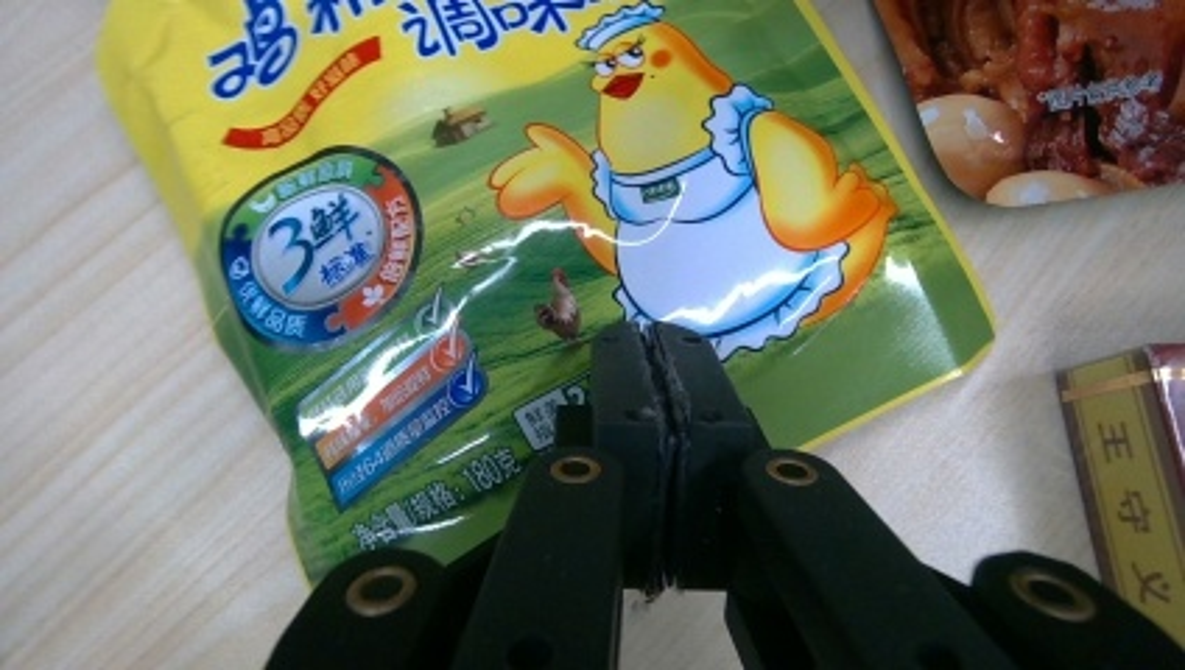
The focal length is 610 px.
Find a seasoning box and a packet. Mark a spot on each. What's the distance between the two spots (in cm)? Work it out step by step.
Seasoning box: at (1122, 392), depth ≈ 10.1 cm
Packet: at (459, 174), depth ≈ 11.7 cm
Gap in the image plane ≈ 12.2 cm
Depth gap = 11.7 − 10.1 = 1.6 cm
Straight-line distance = √(gap in the image plane² + depth gap²) = √(12.2² + 1.6²) = 12.3 cm
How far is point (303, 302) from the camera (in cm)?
11.5
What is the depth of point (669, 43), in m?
0.126
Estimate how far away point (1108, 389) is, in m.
0.105
